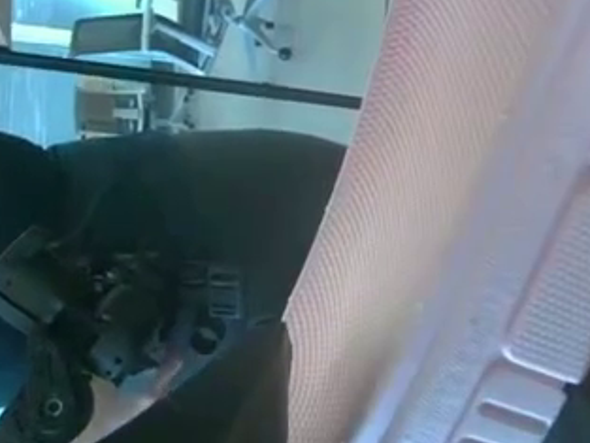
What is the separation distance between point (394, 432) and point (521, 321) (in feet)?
0.078

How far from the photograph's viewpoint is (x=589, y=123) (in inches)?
2.49

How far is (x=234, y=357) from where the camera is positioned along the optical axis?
83mm

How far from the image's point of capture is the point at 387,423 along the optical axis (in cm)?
8.2

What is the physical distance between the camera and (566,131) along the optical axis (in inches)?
2.52

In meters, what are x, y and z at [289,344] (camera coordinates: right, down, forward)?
(-0.001, 0.019, 0.092)

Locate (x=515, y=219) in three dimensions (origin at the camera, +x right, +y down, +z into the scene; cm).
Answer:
(2.6, 0.0, 6.9)

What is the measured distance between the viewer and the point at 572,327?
2.93 inches

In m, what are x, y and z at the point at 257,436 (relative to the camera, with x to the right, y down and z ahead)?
(-0.004, 0.025, 0.070)

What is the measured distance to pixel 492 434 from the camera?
0.268 ft

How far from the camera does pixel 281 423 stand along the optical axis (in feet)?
0.276

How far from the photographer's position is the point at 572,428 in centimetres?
7.7

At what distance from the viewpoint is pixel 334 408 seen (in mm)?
87
